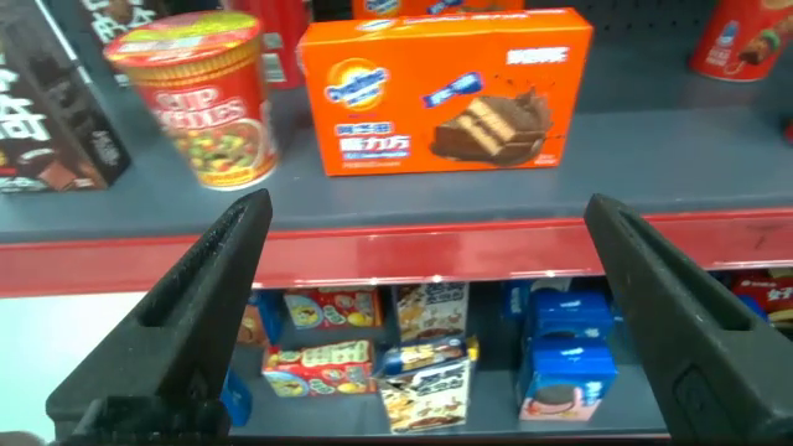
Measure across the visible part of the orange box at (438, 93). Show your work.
True span ~ 17.2 cm
Opposite edges: (310, 101), (577, 86)
Span in the image = sqrt((577 - 310)**2 + (101 - 86)**2) = 267 px
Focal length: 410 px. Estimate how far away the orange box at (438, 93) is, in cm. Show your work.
Depth = focal length * true span / span in the image = 410 * 17.2 / 267 = 26.4 cm
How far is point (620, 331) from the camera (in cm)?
65.0
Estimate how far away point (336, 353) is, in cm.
56.1
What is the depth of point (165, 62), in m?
0.227
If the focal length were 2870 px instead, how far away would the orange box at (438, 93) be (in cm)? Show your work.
Depth = focal length * true span / span in the image = 2870 * 17.2 / 267 = 184.9 cm
